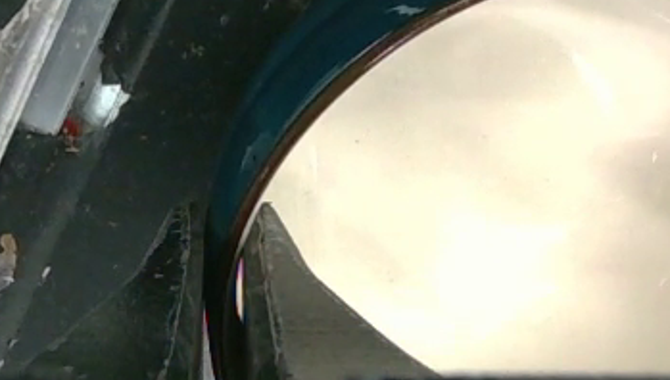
Q1. whats closer to the camera the spot at pixel (363,0) or the spot at pixel (536,100)
A1. The spot at pixel (363,0)

Q2. depth from camera for the spot at pixel (121,171)
A2. Around 160 mm

Q3. Note to self: check how much farther the spot at pixel (548,118) is from the camera than the spot at pixel (323,56).
A3. Around 43 mm

Q4. How far from the camera would you say the spot at pixel (79,35) is?
A4. Around 137 mm

Q5. How far away does the spot at pixel (419,87) sit from the point where this was shot?
A5. Around 152 mm

